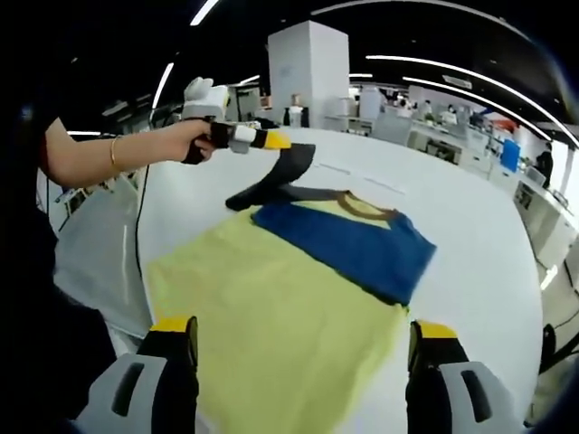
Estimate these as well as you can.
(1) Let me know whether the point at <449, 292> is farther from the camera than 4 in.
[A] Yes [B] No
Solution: [A] Yes
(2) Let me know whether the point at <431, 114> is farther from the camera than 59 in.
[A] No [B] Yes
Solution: [B] Yes
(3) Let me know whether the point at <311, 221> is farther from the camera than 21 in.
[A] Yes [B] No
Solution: [B] No
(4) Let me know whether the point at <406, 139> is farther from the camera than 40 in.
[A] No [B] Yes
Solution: [B] Yes
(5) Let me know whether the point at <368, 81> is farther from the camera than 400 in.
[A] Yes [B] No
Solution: [B] No
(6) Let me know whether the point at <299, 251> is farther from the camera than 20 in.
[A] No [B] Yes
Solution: [A] No
